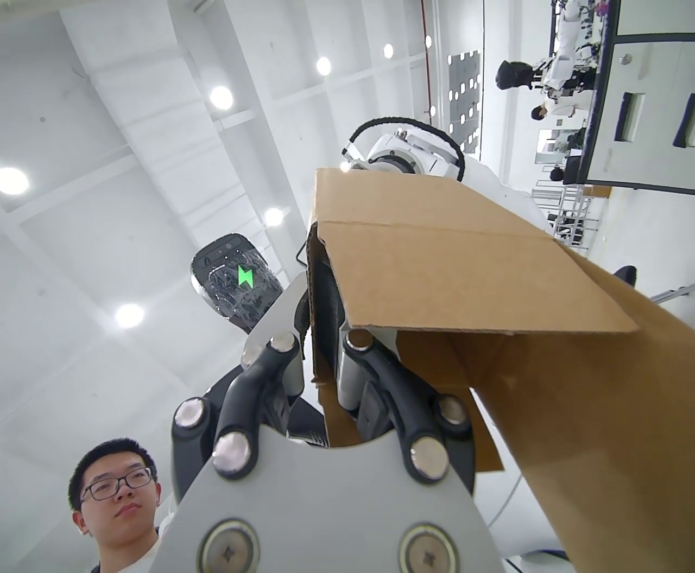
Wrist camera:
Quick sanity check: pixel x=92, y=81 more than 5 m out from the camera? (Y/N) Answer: N
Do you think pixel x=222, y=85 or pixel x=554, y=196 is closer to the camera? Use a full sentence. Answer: In the comparison between pixel x=222, y=85 and pixel x=554, y=196, the closer to the camera is pixel x=222, y=85.
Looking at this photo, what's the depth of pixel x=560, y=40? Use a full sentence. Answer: In camera coordinates, pixel x=560, y=40 has a depth of 1.18 m.
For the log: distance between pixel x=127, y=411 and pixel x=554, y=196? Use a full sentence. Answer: Pixel x=127, y=411 and pixel x=554, y=196 are 8.11 m apart.
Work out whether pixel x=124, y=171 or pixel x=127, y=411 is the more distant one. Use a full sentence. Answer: Of pixel x=124, y=171 and pixel x=127, y=411, the one sitting further away is pixel x=127, y=411.
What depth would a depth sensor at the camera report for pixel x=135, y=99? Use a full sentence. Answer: From where the picture was taken, pixel x=135, y=99 is about 2.61 m away.
